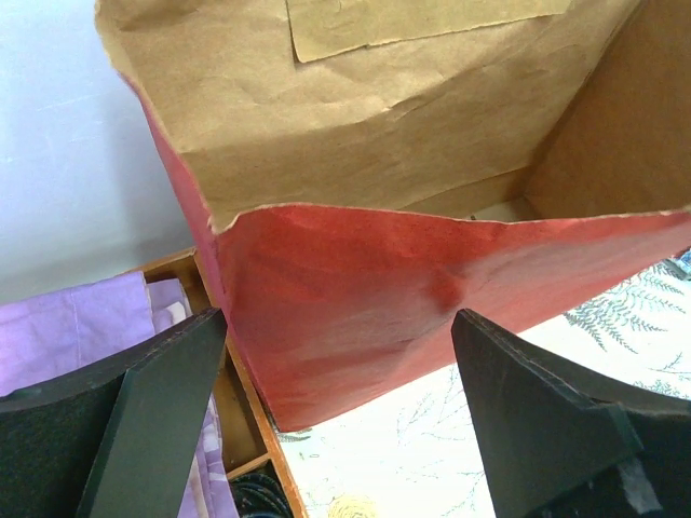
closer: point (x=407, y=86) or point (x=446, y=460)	point (x=407, y=86)
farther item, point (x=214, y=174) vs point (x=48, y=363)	point (x=48, y=363)
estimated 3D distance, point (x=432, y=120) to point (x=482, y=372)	18.6 cm
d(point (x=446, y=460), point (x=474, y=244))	25.9 cm
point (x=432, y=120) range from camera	26.1 cm
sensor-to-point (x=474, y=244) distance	10.6 cm
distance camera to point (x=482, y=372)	12.1 cm
